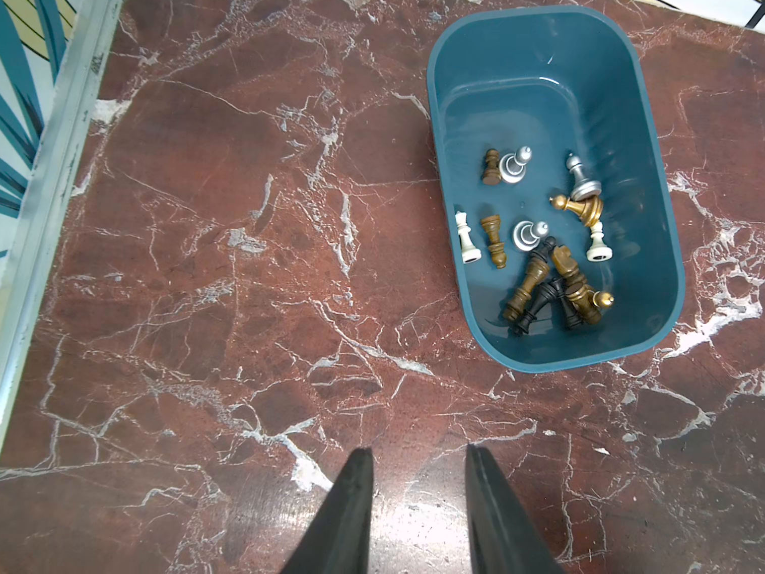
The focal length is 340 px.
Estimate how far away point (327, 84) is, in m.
0.30
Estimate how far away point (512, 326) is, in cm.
28.9
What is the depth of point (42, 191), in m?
0.29
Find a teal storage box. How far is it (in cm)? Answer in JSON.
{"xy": [535, 79], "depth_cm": 31.1}
